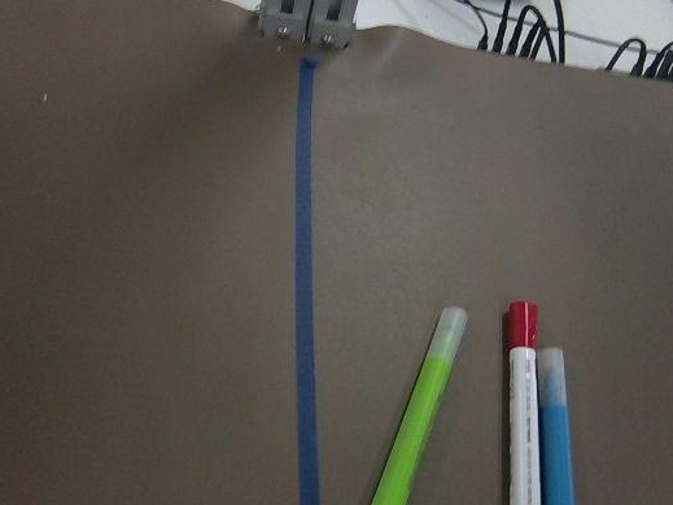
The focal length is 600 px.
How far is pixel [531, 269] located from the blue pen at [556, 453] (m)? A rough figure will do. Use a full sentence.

distance from pixel [531, 269] to the blue pen at [556, 453] is roughly 0.12 m

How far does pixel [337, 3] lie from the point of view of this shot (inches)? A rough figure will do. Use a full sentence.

The depth of pixel [337, 3] is 17 in.

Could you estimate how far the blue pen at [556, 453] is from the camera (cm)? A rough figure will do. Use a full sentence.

The camera is separated from the blue pen at [556, 453] by 32 cm.

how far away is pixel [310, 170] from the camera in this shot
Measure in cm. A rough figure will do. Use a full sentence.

Pixel [310, 170] appears at a camera distance of 39 cm.

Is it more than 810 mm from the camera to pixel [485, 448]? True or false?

False.

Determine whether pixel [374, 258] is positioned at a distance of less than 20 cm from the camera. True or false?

False.

